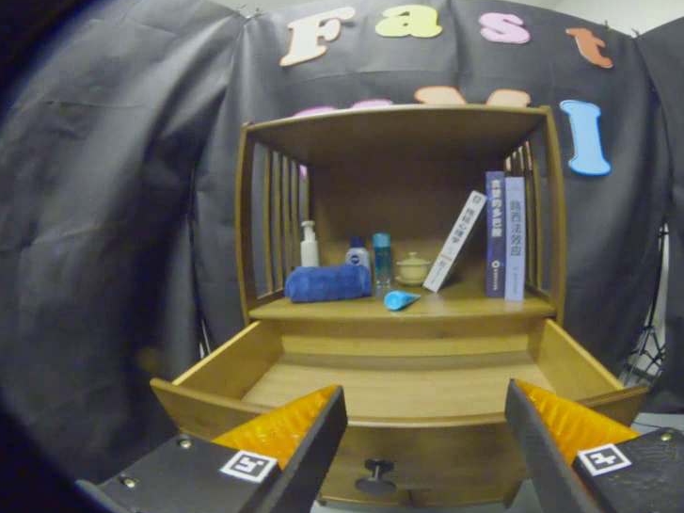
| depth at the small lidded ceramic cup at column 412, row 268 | 0.697 meters. |
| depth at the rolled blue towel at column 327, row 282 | 0.601 meters. |
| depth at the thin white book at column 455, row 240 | 0.600 meters. |
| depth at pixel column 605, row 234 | 0.670 meters. |
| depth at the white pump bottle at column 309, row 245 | 0.778 meters. |
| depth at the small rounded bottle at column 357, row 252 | 0.787 meters. |
